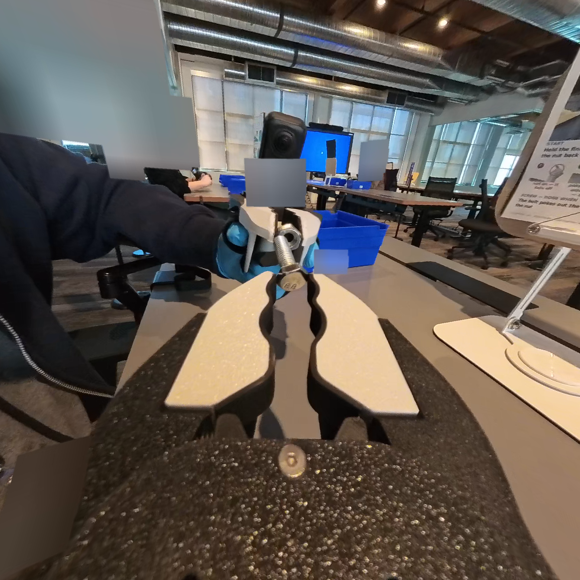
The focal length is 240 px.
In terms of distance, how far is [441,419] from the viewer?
63 millimetres

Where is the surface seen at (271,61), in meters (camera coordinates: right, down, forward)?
(-0.315, -3.880, 4.132)

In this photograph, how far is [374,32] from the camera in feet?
12.104

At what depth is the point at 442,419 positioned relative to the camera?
62 millimetres

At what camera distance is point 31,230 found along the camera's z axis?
280 mm

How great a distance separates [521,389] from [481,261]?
3.749 metres

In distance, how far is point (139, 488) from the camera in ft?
0.149

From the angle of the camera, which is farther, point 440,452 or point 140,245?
point 140,245

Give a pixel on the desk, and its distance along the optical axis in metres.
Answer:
(392, 301), 0.455 metres

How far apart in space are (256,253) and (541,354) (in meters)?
0.386

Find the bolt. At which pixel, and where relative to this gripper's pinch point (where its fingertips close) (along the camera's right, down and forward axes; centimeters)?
(284, 256), offset (-0.4, -1.2, 0.3)

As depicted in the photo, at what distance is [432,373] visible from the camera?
0.075 meters

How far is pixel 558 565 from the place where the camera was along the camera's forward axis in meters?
0.150

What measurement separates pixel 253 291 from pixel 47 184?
1.211 feet

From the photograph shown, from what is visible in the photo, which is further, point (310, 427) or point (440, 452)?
point (310, 427)

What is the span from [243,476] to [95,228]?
448 millimetres

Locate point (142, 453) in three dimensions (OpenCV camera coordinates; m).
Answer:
(-0.033, 0.036, 0.054)

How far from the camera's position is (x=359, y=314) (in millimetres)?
98

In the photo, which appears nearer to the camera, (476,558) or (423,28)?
(476,558)
